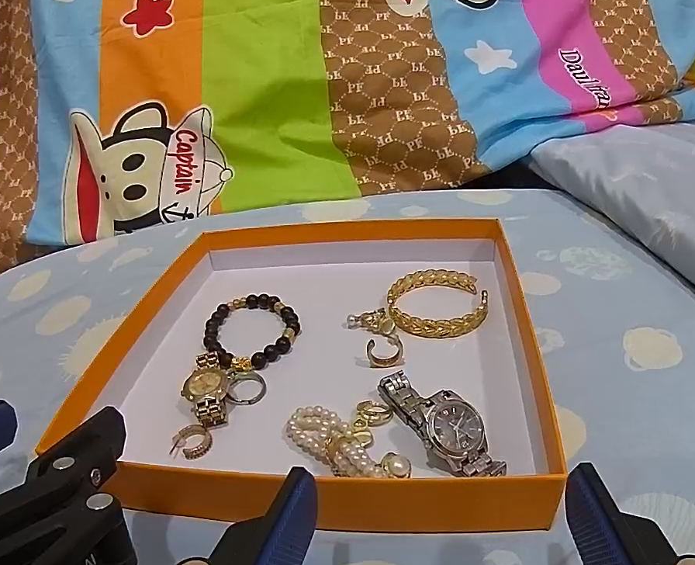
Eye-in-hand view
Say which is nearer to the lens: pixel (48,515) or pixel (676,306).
pixel (48,515)
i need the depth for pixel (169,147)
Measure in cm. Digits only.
52.4
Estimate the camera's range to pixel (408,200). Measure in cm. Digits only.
44.0
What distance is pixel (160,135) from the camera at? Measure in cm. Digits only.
52.1
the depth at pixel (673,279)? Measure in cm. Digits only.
27.2
